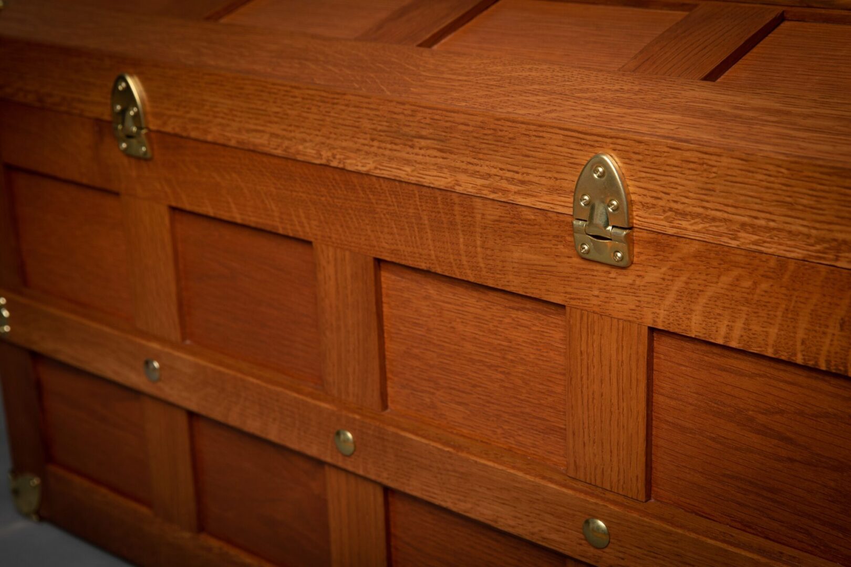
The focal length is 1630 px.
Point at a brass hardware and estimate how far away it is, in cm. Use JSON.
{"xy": [602, 213], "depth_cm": 122.4}
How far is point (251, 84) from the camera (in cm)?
143.2
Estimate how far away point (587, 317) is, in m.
1.269
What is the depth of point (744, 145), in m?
1.153
